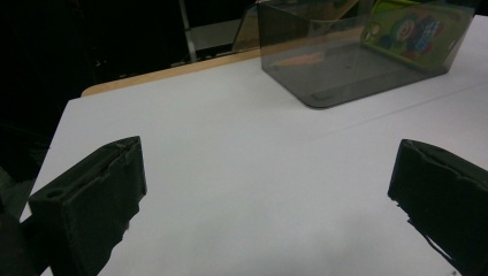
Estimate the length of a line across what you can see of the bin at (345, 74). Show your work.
Real size ≈ 25.3 cm
Edges: (261, 54), (456, 54)
Size in the image = 456 − 261 = 195 px
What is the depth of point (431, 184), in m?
0.074
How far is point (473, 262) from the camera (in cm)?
6.4
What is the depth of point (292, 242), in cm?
17.0
